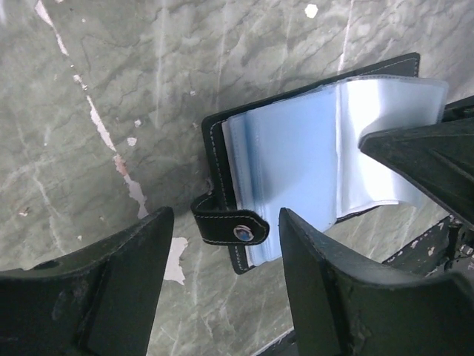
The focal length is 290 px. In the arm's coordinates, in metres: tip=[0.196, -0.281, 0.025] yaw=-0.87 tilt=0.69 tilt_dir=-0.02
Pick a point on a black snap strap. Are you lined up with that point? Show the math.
Black snap strap: pixel (231, 226)
Going straight down, the gripper lands at: (230, 209)
Offset right in the image ≈ -0.013 m
Offset up in the image ≈ 0.007 m (measured parallel to the ground, though from here the point appears below the landing spot)
Image right, in the arm's axes = (cos(yaw), sin(yaw)) = (cos(-0.87), sin(-0.87)) = (0.645, -0.764)
Image up, in the arm's axes = (-sin(yaw), cos(yaw)) = (0.764, 0.645)
Move = offset right · image right + offset up · image up = -0.013 · (0.645, -0.764) + 0.007 · (0.764, 0.645) = (-0.003, 0.014) m
Goal = tip + move = (0.196, -0.281) + (-0.003, 0.014) = (0.193, -0.267) m
Length of the move = √((-0.003)² + 0.014²) = 0.014 m
Lined up (within 0.02 m)? 0.014 < 0.02, so yes
